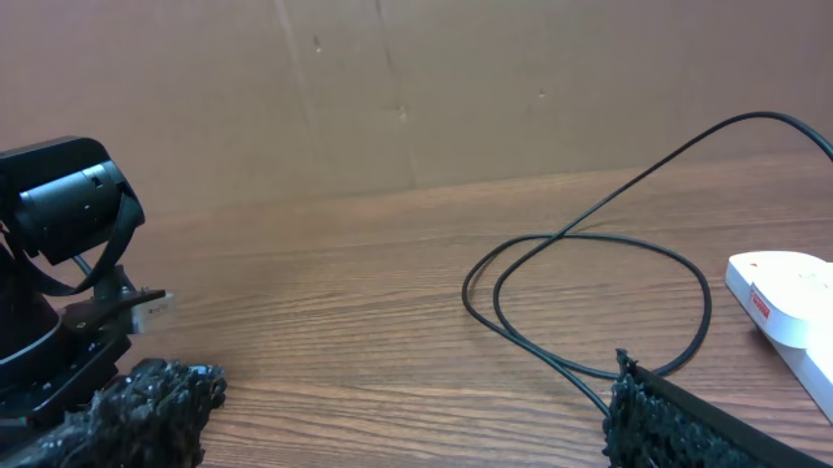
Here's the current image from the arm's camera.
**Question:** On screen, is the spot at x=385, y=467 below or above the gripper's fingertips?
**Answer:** below

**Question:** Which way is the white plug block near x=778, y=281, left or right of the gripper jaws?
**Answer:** right

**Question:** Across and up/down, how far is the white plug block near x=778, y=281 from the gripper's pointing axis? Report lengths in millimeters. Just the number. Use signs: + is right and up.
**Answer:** [245, -76]

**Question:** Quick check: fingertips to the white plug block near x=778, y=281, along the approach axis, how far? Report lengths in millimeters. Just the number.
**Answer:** 172

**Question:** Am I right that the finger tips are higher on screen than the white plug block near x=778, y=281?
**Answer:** no

